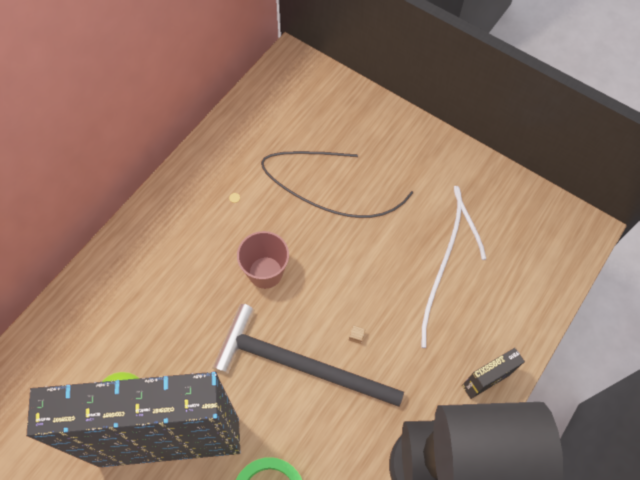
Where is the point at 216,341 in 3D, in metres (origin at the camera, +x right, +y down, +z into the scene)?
(-0.165, 0.162, 1.098)

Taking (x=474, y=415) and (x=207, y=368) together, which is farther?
(x=207, y=368)

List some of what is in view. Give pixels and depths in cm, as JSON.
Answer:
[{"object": "hammer", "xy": [295, 361], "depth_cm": 106.1}]

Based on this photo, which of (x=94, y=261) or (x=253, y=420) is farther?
(x=94, y=261)

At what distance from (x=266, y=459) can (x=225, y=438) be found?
0.448 ft

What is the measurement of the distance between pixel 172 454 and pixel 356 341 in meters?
0.33

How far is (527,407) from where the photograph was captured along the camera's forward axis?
0.66 m

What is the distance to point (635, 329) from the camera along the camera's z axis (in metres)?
2.05

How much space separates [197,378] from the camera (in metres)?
0.78

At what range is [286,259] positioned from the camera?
1.08m

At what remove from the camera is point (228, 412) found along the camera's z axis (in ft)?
2.93

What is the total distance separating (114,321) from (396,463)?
49.6cm

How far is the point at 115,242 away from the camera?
3.833 feet

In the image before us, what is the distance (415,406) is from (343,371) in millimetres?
124

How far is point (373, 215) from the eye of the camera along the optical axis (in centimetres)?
119.1

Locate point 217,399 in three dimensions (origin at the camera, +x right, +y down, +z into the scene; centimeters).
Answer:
(-11.6, 18.1, 78.0)

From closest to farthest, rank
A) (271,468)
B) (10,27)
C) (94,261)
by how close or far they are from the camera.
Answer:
(10,27) → (271,468) → (94,261)

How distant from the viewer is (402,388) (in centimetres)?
107.1
